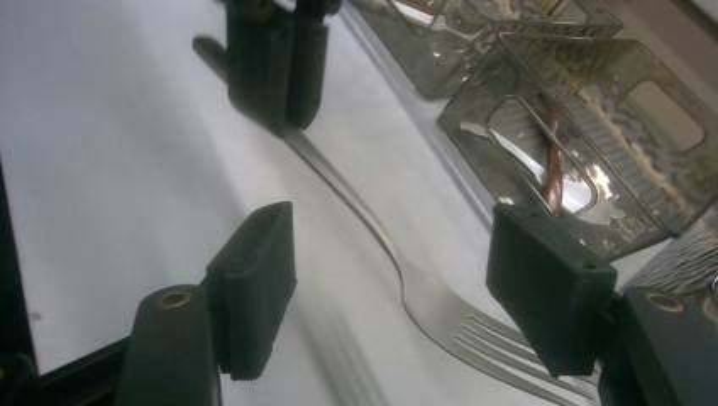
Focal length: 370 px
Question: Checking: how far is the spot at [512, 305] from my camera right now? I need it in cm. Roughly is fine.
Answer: 9 centimetres

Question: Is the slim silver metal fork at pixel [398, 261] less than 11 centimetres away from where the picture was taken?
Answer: No

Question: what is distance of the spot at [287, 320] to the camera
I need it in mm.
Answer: 162 millimetres

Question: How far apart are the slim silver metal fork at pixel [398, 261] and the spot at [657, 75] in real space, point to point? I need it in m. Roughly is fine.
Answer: 0.37 metres

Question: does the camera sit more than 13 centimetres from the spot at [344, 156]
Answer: Yes

